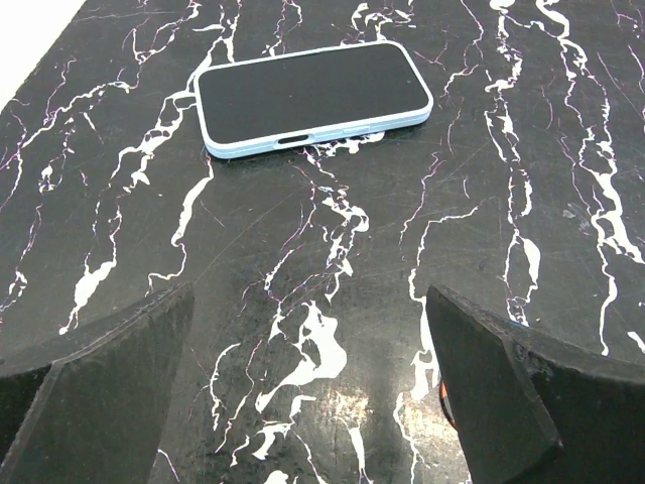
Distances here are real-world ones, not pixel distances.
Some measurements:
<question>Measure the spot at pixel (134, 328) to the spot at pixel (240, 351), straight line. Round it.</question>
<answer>approx 10 centimetres</answer>
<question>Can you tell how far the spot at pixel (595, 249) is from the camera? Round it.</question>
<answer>Around 22 centimetres.</answer>
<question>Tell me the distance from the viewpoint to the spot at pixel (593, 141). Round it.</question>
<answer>Roughly 26 centimetres from the viewpoint.</answer>
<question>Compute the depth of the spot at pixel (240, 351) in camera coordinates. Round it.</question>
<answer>About 19 centimetres.</answer>
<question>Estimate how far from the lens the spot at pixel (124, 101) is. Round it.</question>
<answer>About 27 centimetres from the camera.</answer>
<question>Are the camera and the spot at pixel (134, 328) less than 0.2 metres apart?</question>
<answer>yes</answer>
